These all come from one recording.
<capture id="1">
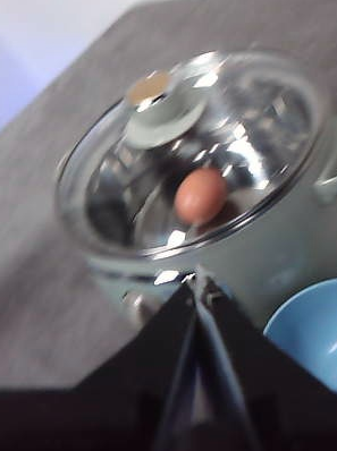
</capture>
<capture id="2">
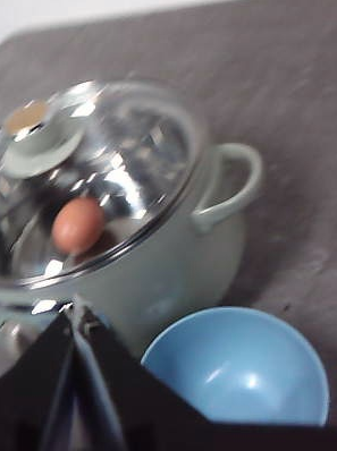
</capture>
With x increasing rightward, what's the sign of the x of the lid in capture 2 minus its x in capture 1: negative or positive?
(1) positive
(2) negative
2
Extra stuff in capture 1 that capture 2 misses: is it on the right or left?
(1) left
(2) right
1
